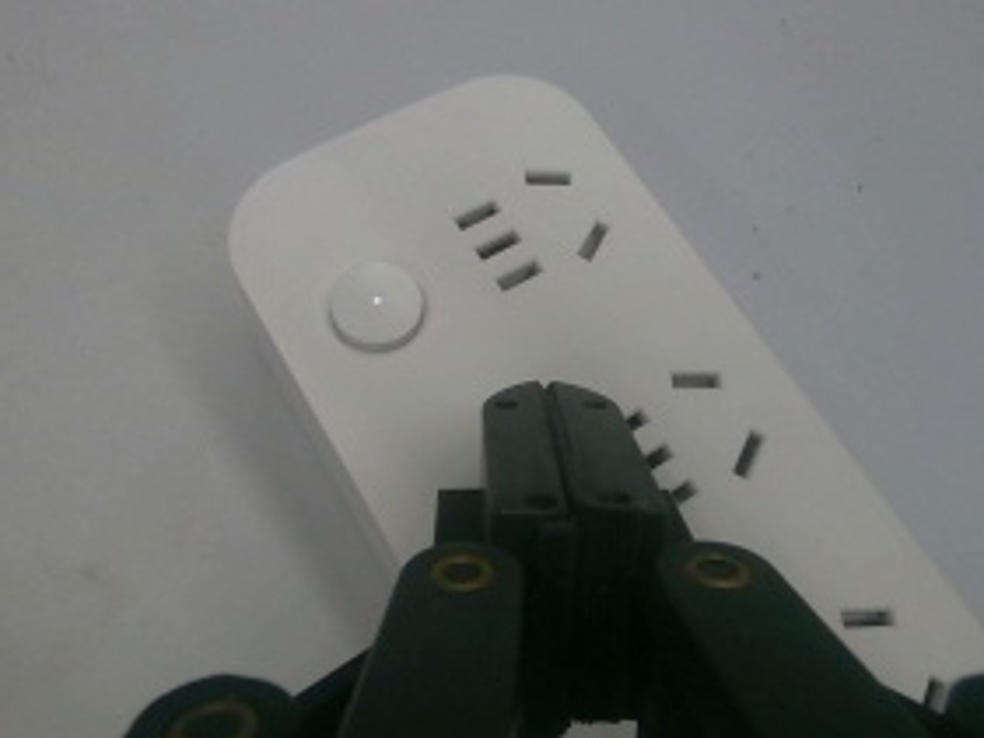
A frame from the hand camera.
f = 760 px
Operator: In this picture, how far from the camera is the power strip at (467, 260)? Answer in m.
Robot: 0.122 m
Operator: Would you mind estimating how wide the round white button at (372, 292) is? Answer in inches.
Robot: 0.5 in
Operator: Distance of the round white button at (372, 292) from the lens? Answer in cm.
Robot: 11.8 cm
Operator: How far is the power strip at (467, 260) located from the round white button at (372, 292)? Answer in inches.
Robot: 0.6 in
